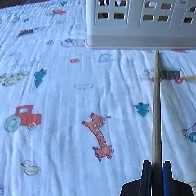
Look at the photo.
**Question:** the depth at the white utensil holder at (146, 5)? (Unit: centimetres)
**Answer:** Approx. 23.0 centimetres

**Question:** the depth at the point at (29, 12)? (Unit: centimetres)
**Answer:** Approx. 41.1 centimetres

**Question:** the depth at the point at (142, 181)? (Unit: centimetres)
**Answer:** Approx. 9.4 centimetres

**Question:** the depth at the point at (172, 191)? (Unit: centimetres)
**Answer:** Approx. 7.9 centimetres

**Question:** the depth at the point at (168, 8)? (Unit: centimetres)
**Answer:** Approx. 23.1 centimetres

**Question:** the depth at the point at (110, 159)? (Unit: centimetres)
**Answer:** Approx. 16.3 centimetres

